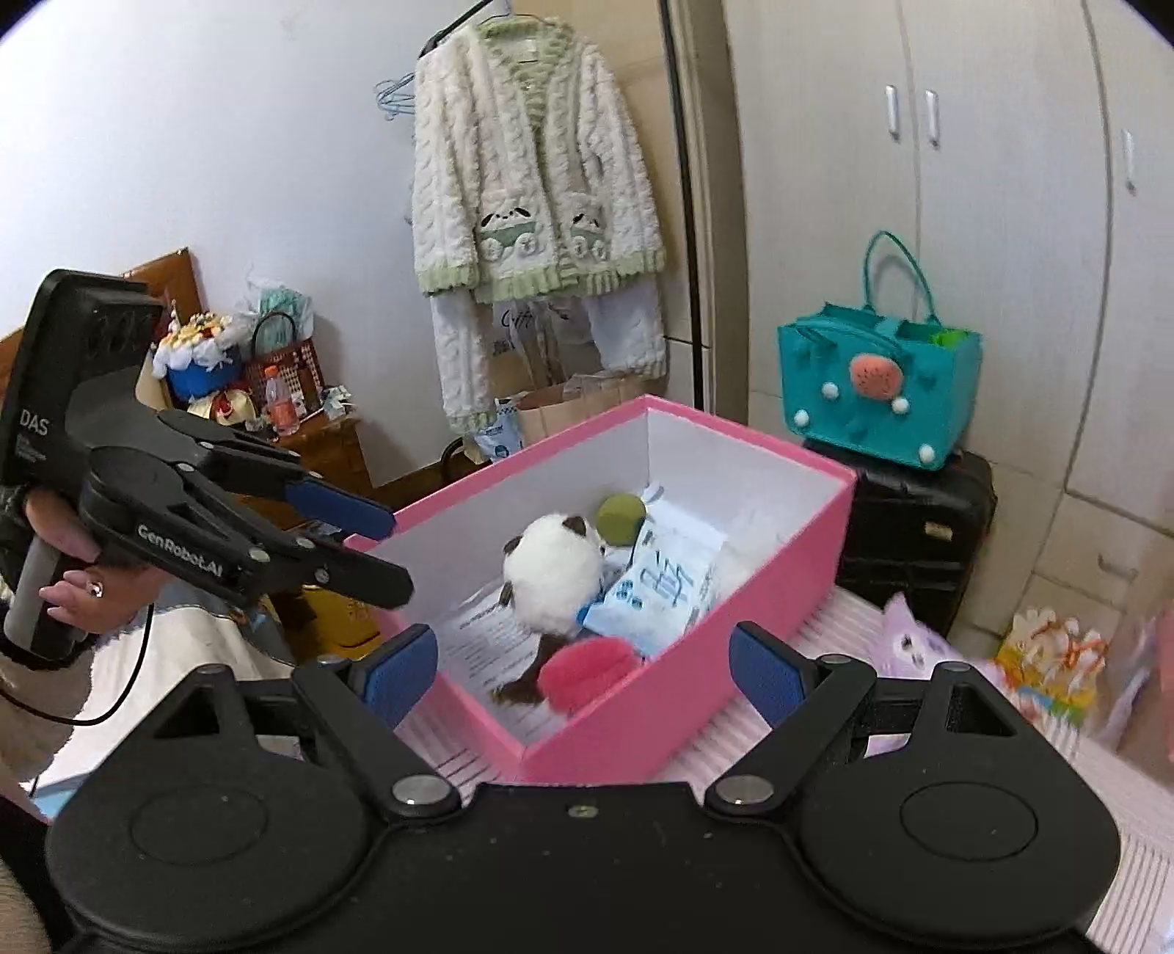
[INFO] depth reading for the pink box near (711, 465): 44.7 centimeters
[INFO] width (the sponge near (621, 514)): 3.7 centimeters
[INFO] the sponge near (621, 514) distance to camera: 45.5 centimeters
